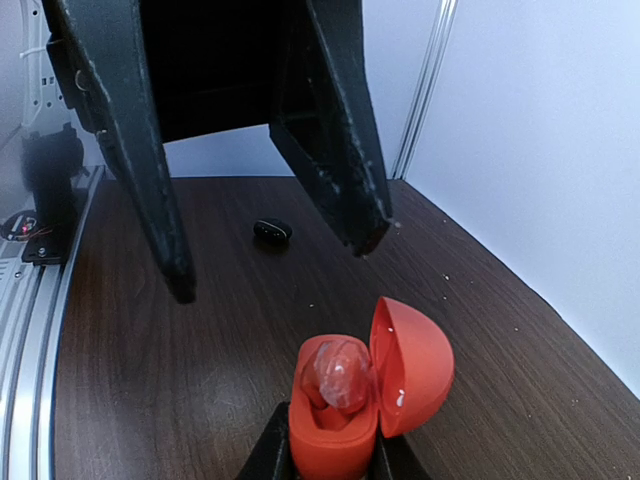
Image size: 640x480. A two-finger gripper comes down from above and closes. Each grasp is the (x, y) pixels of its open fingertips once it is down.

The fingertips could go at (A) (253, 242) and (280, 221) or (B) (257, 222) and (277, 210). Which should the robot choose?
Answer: A

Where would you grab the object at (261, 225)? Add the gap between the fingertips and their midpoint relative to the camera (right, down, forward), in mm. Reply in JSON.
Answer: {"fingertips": [[249, 228], [295, 239]], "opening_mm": 70, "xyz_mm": [-78, -6, 500]}

